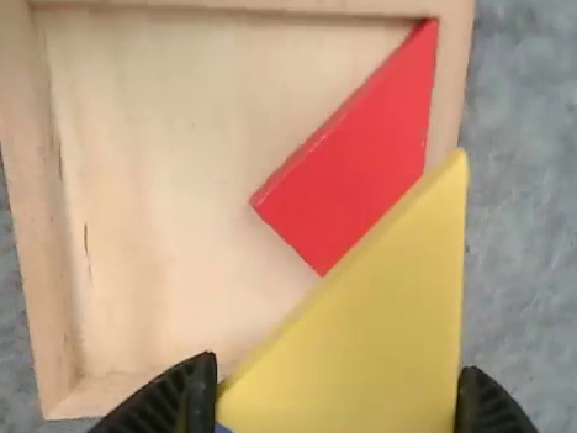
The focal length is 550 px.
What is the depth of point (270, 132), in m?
0.16
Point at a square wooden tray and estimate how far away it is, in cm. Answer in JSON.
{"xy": [143, 211], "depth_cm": 15.9}
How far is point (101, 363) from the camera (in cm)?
17.0
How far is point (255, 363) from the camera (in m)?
0.11
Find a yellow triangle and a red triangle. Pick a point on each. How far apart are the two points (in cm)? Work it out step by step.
Yellow triangle: pixel (365, 397), depth ≈ 11.2 cm
Red triangle: pixel (359, 174), depth ≈ 16.4 cm
Gap in the image plane ≈ 5.6 cm
Depth gap = 16.4 - 11.2 = 5.2 cm
Total distance = sqrt(gap in the image plane^2 + depth gap^2) = sqrt(5.6^2 + 5.2^2) = 7.6 cm
